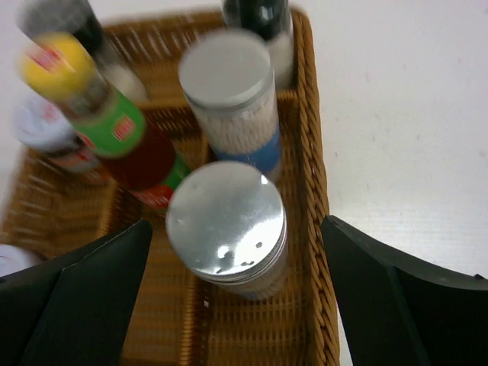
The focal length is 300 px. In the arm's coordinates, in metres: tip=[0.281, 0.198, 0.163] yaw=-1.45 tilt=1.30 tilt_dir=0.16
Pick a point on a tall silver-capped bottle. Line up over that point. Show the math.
Tall silver-capped bottle: at (225, 217)
Where the gripper would land: (235, 224)
Error right in the picture ≈ -0.003 m
Error up in the picture ≈ 0.000 m
Picture right, in the arm's axes = (cos(yaw), sin(yaw)) = (cos(-1.45), sin(-1.45)) = (0.121, -0.993)
Picture up, in the arm's axes = (-sin(yaw), cos(yaw)) = (0.993, 0.121)
Move = error right × picture right + error up × picture up = -0.003 × (0.121, -0.993) + 0.000 × (0.993, 0.121) = (0.000, 0.003) m
Target = tip + move = (0.281, 0.198) + (0.000, 0.003) = (0.281, 0.201) m
Distance to move = √(0.000² + 0.003²) = 0.003 m
Lined up before the move (within 0.02 m)? 0.003 < 0.02, so yes
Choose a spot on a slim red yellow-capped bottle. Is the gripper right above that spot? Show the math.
Slim red yellow-capped bottle: at (126, 141)
Where the gripper would land: (235, 224)
Error right in the picture ≈ -0.071 m
Error up in the picture ≈ 0.060 m
Picture right, in the arm's axes = (cos(yaw), sin(yaw)) = (cos(-1.45), sin(-1.45)) = (0.121, -0.993)
Picture up, in the arm's axes = (-sin(yaw), cos(yaw)) = (0.993, 0.121)
Move = error right × picture right + error up × picture up = -0.071 × (0.121, -0.993) + 0.060 × (0.993, 0.121) = (0.051, 0.078) m
Target = tip + move = (0.281, 0.198) + (0.051, 0.078) = (0.332, 0.276) m
Distance to move = √(0.051² + 0.078²) = 0.093 m
Lined up (within 0.02 m)? 0.093 ≥ 0.02, so no
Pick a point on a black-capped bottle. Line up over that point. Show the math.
Black-capped bottle: at (259, 17)
Where the gripper would land: (235, 224)
Error right in the picture ≈ 0.014 m
Error up in the picture ≈ 0.185 m
Picture right, in the arm's axes = (cos(yaw), sin(yaw)) = (cos(-1.45), sin(-1.45)) = (0.121, -0.993)
Picture up, in the arm's axes = (-sin(yaw), cos(yaw)) = (0.993, 0.121)
Move = error right × picture right + error up × picture up = 0.014 × (0.121, -0.993) + 0.185 × (0.993, 0.121) = (0.185, 0.008) m
Target = tip + move = (0.281, 0.198) + (0.185, 0.008) = (0.466, 0.206) m
Distance to move = √(0.185² + 0.008²) = 0.185 m
Lined up before the move (within 0.02 m)? 0.185 ≥ 0.02, so no
